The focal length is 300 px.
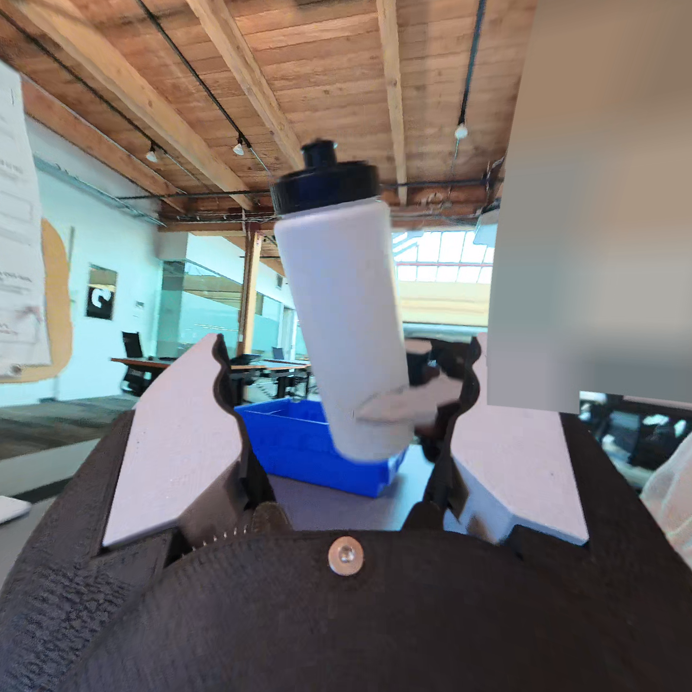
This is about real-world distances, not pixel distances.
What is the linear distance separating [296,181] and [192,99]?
13.894 feet

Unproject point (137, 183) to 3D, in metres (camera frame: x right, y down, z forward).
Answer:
(-3.025, -2.334, 4.424)

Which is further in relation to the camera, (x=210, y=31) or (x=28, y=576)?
(x=210, y=31)

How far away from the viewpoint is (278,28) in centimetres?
243.3

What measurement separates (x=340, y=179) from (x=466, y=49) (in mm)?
3362

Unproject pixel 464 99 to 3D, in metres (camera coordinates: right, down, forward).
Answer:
(1.086, -2.243, 2.770)

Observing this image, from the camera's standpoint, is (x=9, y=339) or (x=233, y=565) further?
(x=9, y=339)

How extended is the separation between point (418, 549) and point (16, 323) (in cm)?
53.4

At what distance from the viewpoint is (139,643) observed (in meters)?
0.040

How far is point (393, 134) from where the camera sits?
311.0 cm

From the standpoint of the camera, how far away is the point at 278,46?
257.0cm

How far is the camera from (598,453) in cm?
6.9

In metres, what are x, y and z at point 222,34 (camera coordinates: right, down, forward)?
(-0.910, -2.293, 2.263)

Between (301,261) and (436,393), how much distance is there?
0.127 meters

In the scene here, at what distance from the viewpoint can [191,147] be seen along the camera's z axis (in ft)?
11.875

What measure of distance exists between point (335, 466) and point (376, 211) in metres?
0.395

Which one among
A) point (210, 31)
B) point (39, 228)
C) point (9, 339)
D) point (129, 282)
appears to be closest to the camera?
point (9, 339)

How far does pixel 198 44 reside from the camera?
8.576 ft

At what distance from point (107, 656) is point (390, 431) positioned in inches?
7.33

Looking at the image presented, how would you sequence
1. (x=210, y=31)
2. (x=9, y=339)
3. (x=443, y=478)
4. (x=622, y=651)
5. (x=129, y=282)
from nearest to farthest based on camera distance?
(x=622, y=651) → (x=443, y=478) → (x=9, y=339) → (x=210, y=31) → (x=129, y=282)

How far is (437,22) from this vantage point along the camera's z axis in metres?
2.259

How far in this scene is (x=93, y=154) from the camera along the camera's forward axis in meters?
3.818

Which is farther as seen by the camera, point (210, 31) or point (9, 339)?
point (210, 31)
